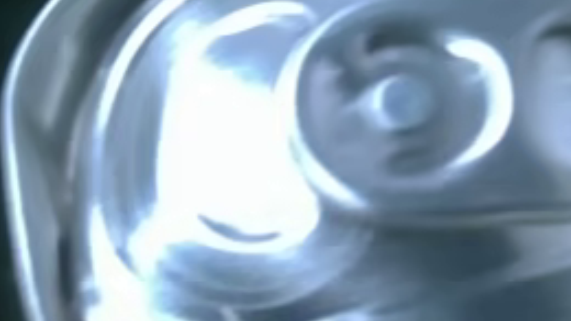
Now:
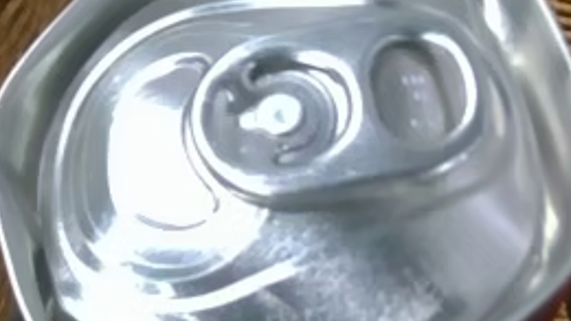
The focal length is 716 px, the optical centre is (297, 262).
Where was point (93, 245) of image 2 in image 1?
moved
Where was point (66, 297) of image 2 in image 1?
moved
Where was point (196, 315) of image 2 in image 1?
moved
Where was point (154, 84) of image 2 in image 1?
moved
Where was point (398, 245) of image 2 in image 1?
moved
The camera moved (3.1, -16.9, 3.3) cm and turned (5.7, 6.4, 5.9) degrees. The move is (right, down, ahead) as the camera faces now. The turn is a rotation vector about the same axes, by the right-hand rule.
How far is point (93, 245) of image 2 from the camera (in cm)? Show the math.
Match in image 1: it moved, so can't triangulate
Estimated depth ≈ 8.5 cm
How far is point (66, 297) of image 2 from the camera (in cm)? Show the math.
Match in image 1: it moved, so can't triangulate
Estimated depth ≈ 8.5 cm
